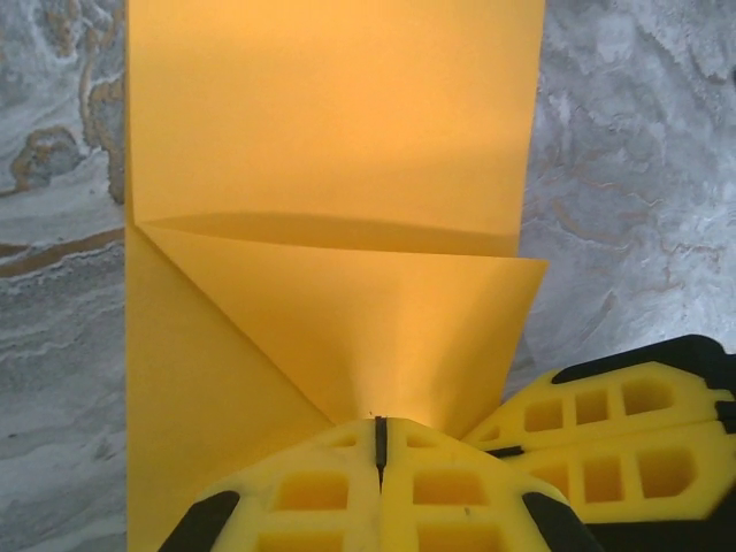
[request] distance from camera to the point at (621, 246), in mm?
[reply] 162
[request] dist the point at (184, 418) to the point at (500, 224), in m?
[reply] 0.088
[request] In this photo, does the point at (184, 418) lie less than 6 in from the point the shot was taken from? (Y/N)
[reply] Y
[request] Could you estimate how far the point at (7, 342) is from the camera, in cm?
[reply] 6.5
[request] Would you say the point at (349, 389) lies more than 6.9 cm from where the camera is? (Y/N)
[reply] Y
